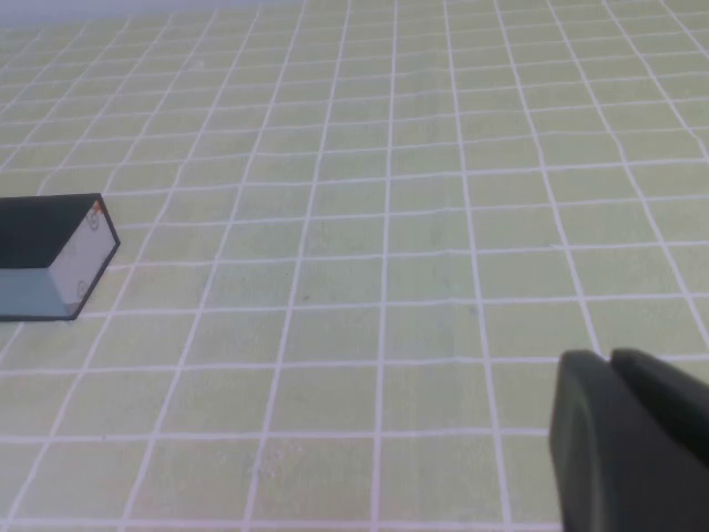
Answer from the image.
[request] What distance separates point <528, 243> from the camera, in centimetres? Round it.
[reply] Approx. 38 cm.
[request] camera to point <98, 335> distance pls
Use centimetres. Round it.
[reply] Approx. 36 cm.
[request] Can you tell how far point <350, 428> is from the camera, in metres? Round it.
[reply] Approx. 0.30 m.
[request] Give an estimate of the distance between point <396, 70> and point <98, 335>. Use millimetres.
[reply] Approx. 350 mm.
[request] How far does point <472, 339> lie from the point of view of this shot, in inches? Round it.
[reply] Approx. 13 in.
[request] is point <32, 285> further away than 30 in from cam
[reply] No.
